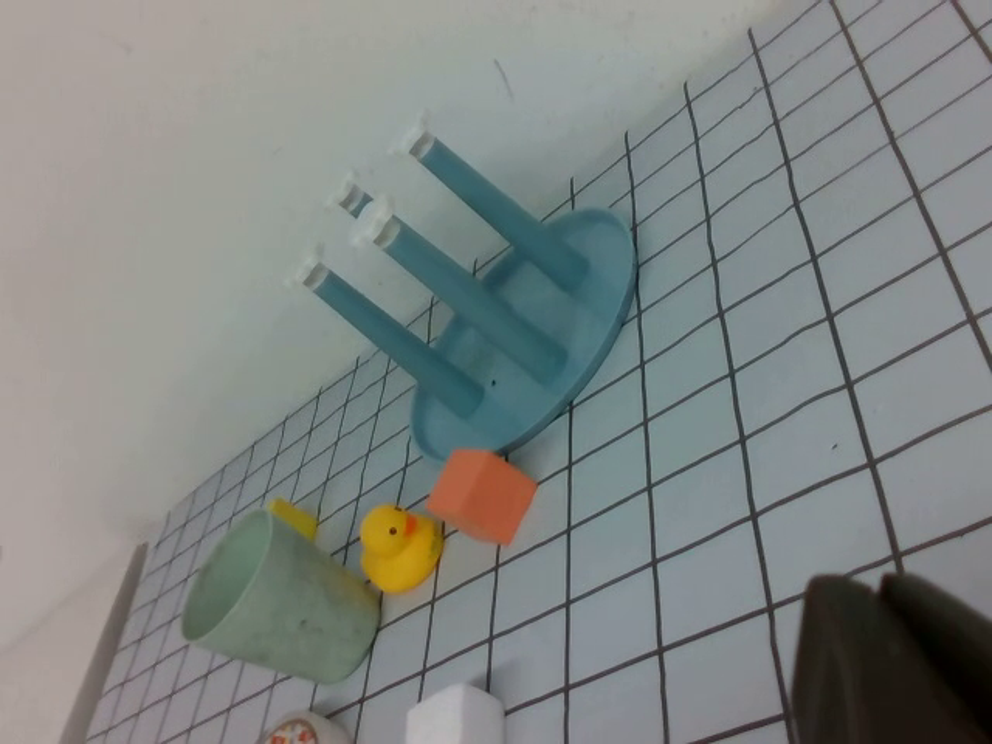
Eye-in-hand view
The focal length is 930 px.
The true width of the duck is 38 millimeters.
